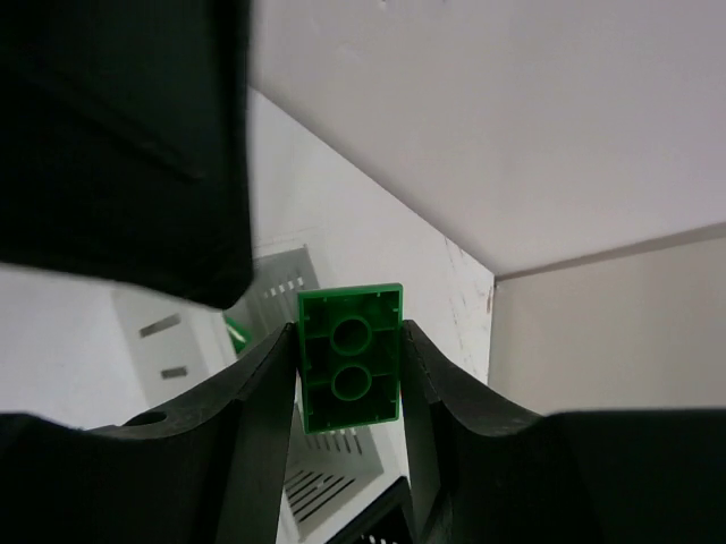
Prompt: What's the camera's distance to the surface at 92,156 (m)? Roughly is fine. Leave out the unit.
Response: 0.07

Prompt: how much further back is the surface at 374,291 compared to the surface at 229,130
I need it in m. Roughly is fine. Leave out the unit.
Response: 0.06

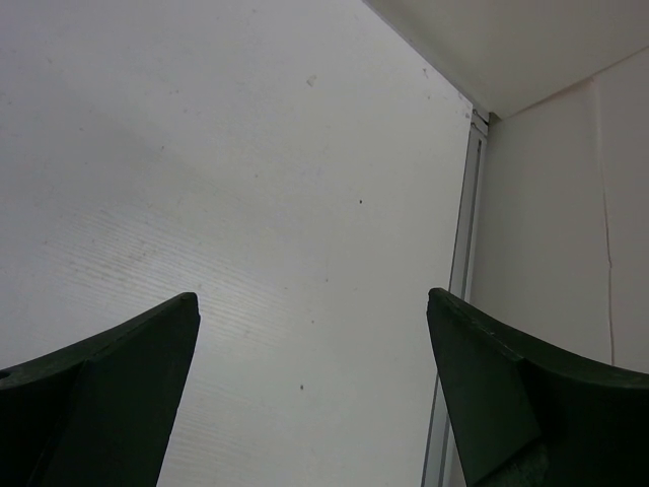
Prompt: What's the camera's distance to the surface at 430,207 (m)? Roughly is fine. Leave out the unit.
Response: 0.53

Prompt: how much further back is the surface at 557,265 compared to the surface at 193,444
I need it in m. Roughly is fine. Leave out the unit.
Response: 0.20

